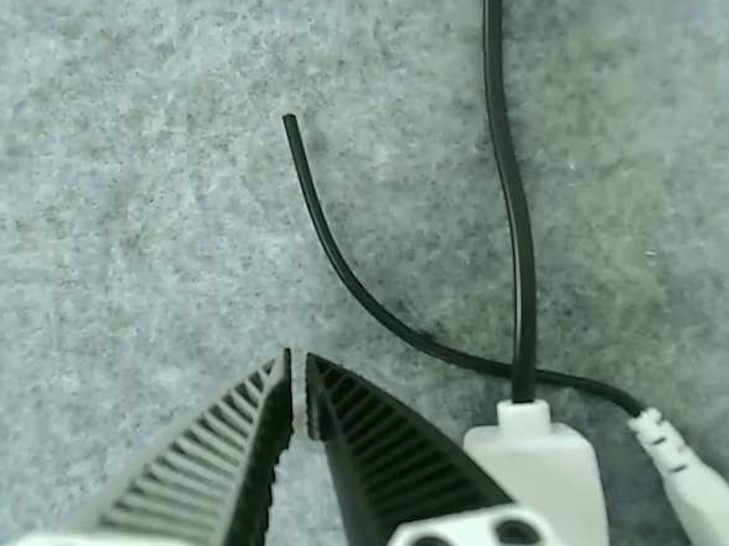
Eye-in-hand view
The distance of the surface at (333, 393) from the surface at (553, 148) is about 8.1 centimetres.
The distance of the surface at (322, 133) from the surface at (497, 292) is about 6.0 centimetres.
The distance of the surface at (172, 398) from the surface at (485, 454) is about 7.8 centimetres.
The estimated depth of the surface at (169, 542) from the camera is 7.2 centimetres.
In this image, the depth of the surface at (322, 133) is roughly 14.4 centimetres.
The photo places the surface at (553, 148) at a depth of 14.0 centimetres.
